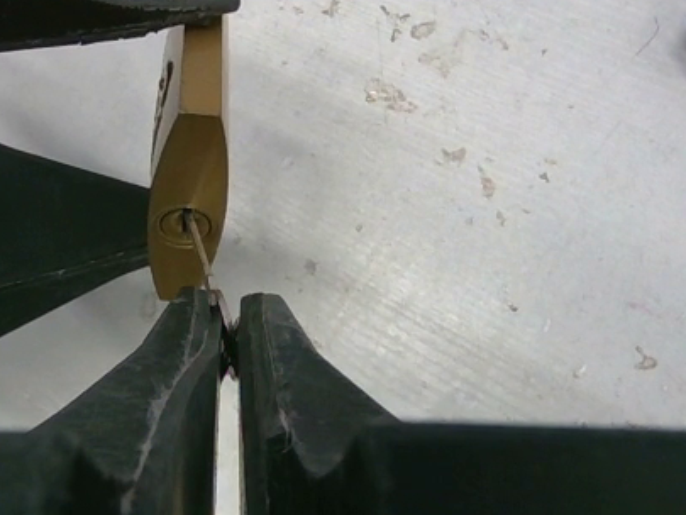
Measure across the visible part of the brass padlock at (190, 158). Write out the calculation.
Physical size ~ 1.6 cm
Opposite edges: (153, 156), (227, 161)
Size in pixels = sqrt((227 - 153)**2 + (161 - 156)**2) = 74 px
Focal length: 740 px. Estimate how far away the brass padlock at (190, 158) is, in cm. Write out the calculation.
Depth = focal length * physical size / size in pixels = 740 * 1.6 / 74 = 16.0 cm
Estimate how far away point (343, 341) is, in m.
0.26
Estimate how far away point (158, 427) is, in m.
0.08
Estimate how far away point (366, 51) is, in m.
0.30
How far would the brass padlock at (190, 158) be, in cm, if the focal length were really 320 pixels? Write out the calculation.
Depth = focal length * physical size / size in pixels = 320 * 1.6 / 74 = 6.9 cm
